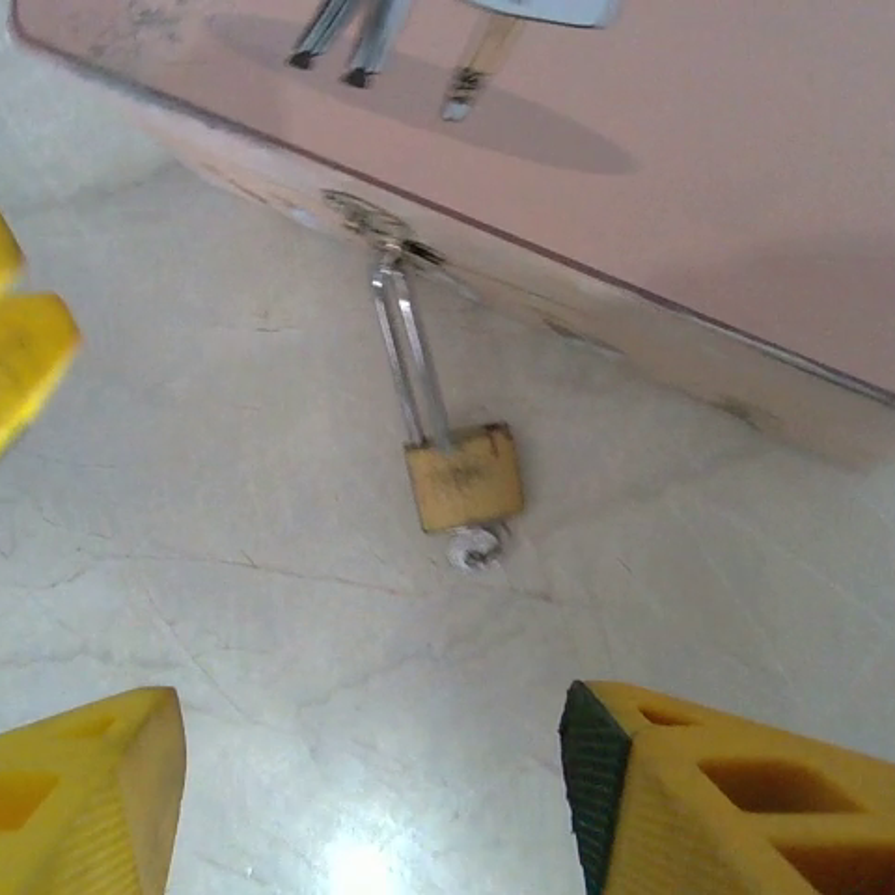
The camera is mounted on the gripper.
Prompt: Align with the thin silvery key at (493, 41): left or right?
(1) right
(2) left
Response: 1

Prompt: wrist view, how much up or down to line the jaws with the thin silvery key at (493, 41)?
(1) 0.08 m down
(2) 0.08 m up
Response: 2

Prompt: would 0.2 m of forward travel leave the gripper short of the thin silvery key at (493, 41)
(1) Yes
(2) No
Response: 2

